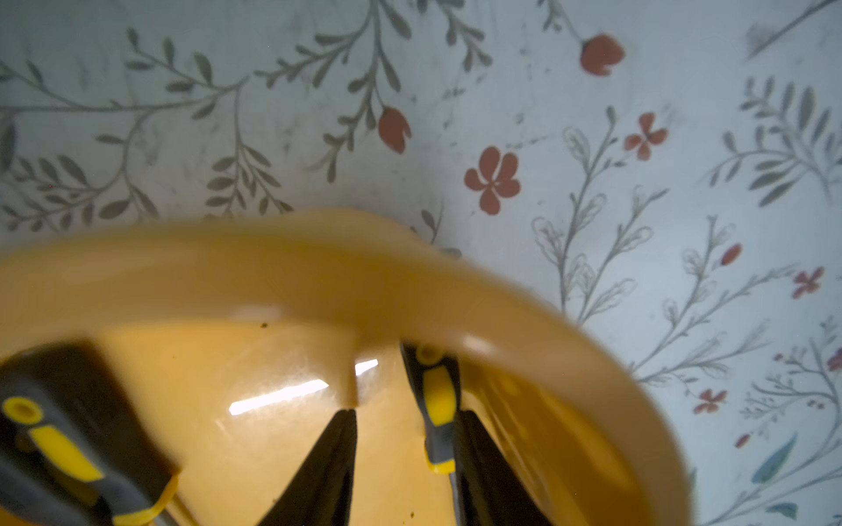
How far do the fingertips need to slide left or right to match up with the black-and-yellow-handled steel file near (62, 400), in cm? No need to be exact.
Left: 10cm.
